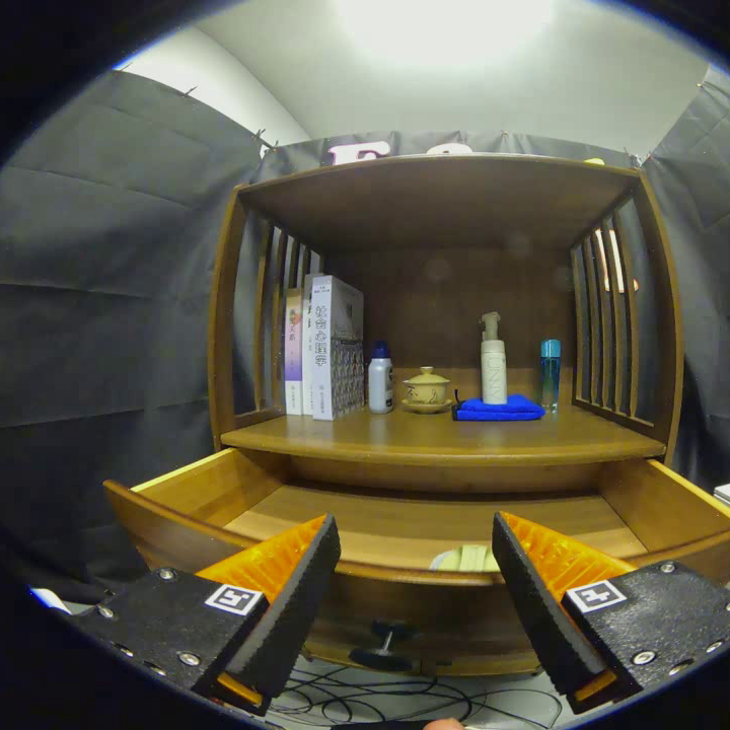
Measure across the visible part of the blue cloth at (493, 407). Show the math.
Real size ≈ 12.9 cm
Endpoints: (458, 407), (541, 407)
Apparent size = 541 − 458 = 83 px
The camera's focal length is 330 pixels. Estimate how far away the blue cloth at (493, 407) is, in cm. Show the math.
Distance from the camera = focal length × real size / apparent size = 330 × 12.9 / 83 = 51.3 cm
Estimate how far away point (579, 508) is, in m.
0.362
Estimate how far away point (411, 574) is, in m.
0.139
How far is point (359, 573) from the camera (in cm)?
13.8
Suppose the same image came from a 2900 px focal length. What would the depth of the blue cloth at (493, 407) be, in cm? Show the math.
Distance from the camera = focal length × real size / apparent size = 2900 × 12.9 / 83 = 450.7 cm
